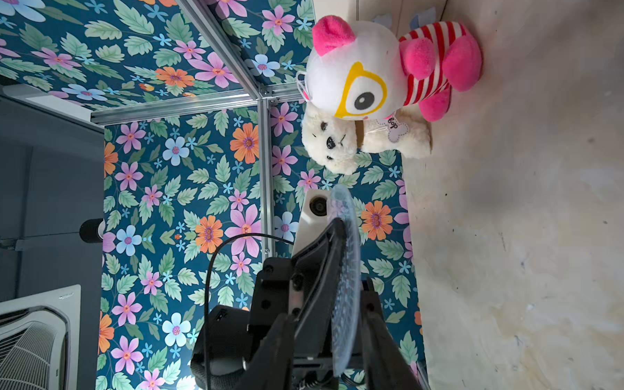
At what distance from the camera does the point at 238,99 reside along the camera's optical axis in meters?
0.736

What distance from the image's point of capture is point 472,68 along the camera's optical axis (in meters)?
0.214

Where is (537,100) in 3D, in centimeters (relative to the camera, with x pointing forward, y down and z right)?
(15.6, -6.2, 16.1)

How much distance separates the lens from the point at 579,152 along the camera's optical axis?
13.0cm

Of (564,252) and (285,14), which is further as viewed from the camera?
(285,14)

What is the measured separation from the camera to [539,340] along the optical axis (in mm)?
173

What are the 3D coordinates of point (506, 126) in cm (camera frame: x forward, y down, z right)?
(18.9, -5.4, 16.6)

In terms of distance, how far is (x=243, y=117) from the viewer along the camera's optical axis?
767mm

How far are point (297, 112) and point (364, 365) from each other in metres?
0.733

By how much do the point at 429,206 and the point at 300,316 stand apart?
329mm

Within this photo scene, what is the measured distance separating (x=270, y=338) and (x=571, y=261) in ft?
0.631

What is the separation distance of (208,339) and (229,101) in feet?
2.265

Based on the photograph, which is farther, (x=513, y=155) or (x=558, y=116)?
(x=513, y=155)

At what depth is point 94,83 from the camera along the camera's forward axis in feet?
2.232

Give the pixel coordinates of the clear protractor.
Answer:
[345,280]

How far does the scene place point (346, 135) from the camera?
0.384 metres

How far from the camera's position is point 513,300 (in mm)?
198

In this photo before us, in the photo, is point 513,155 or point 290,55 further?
point 290,55
